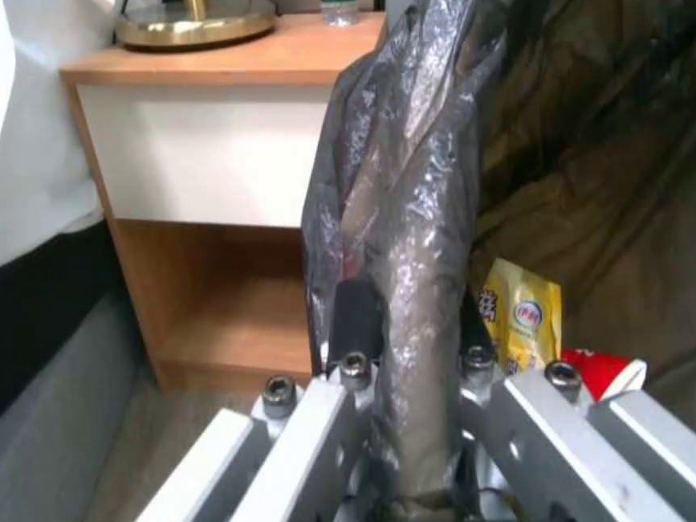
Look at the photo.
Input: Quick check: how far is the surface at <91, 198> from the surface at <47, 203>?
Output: Around 7.2 cm.
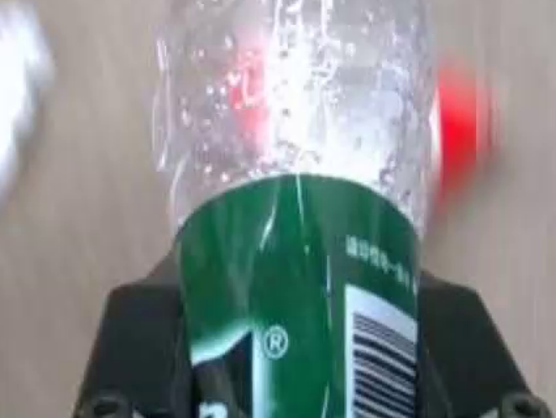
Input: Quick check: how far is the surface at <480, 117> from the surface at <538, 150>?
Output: Around 3.2 cm.
